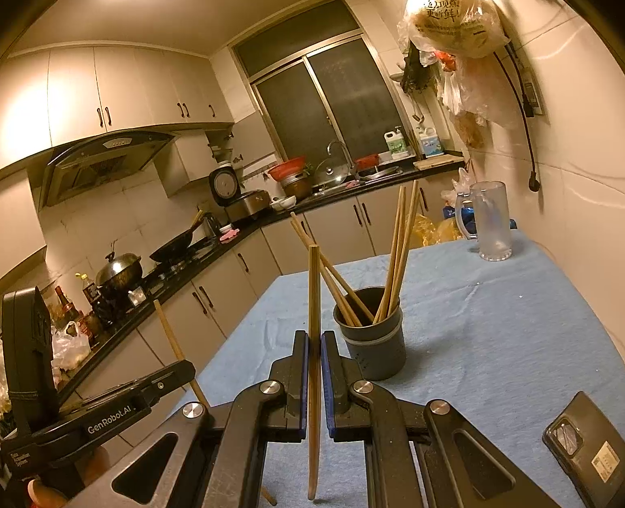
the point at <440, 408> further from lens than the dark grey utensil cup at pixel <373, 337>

No.

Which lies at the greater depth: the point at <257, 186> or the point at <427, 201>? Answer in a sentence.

That's the point at <257, 186>.

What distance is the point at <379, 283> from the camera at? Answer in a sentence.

It's 0.509 m away.

